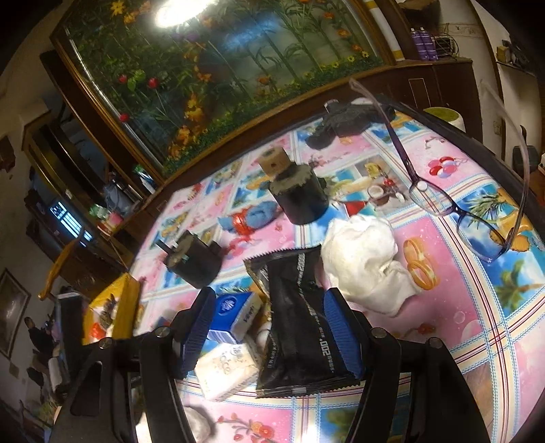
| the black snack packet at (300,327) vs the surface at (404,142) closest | black snack packet at (300,327) |
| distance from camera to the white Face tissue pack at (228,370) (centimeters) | 15 |
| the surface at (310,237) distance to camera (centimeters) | 24 |
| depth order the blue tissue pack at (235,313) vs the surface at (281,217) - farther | surface at (281,217) |
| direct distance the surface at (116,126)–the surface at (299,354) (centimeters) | 177 |
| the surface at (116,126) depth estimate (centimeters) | 111 |
